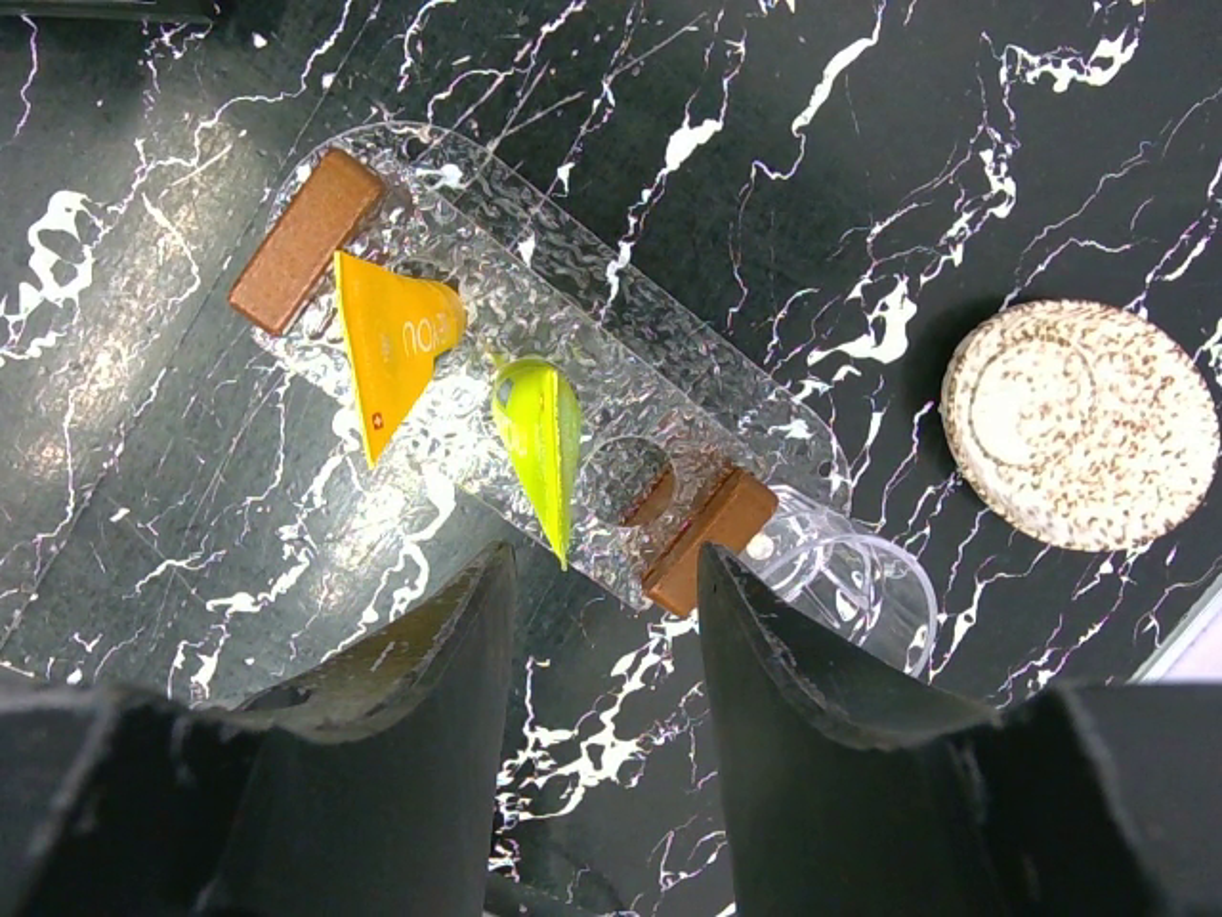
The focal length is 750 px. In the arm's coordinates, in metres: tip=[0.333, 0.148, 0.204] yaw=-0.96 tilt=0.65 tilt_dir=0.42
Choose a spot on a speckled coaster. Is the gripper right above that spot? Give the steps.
Speckled coaster: at (1079, 419)
Going straight down, the gripper lands at: (553, 411)
Error right in the picture ≈ 0.262 m
Error up in the picture ≈ -0.011 m
Picture right, in the arm's axes = (cos(yaw), sin(yaw)) = (cos(-0.96), sin(-0.96)) = (0.574, -0.819)
Picture up, in the arm's axes = (-sin(yaw), cos(yaw)) = (0.819, 0.574)
Move = error right × picture right + error up × picture up = 0.262 × (0.574, -0.819) + (-0.011) × (0.819, 0.574) = (0.141, -0.221) m
New position = tip + move = (0.333, 0.148) + (0.141, -0.221) = (0.474, -0.073) m
Length of the move = √(0.141² + (-0.221)²) = 0.262 m
Lined up (within 0.02 m)? 0.262 ≥ 0.02, so no
